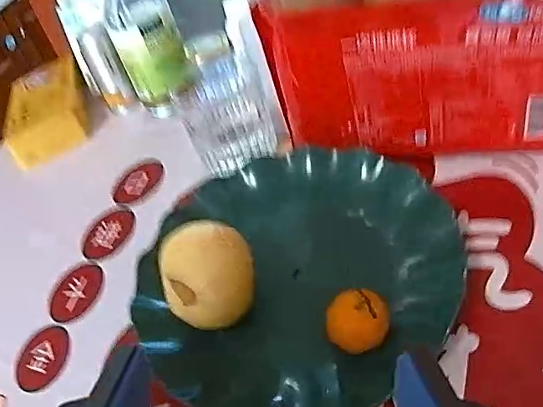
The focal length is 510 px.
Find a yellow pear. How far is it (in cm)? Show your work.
Position in the image: (207, 270)
Endpoints: (199, 221), (215, 328)
Span in the image = √((215 − 199)² + (328 − 221)²) = 108 px
Actual span ≈ 7.0 cm
Depth = focal length × actual span / span in the image = 510 × 7.0 / 108 = 33.1 cm
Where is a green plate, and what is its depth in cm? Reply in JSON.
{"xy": [322, 221], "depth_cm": 39.2}
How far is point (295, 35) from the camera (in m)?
0.350
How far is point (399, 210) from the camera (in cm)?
37.2
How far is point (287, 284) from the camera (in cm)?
36.3
